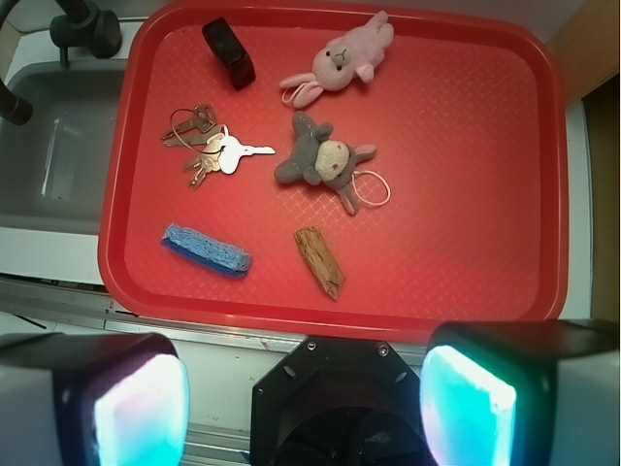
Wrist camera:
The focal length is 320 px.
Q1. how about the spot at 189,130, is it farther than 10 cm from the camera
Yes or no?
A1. yes

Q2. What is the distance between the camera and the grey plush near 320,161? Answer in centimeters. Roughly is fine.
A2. around 25 cm

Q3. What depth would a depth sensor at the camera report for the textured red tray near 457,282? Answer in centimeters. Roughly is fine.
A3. around 28 cm

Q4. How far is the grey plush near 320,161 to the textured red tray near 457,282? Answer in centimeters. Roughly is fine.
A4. around 16 cm

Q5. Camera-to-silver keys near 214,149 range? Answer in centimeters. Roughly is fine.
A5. around 29 cm

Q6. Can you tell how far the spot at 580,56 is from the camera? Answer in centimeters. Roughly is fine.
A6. around 26 cm

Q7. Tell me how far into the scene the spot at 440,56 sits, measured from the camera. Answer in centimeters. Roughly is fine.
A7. around 30 cm

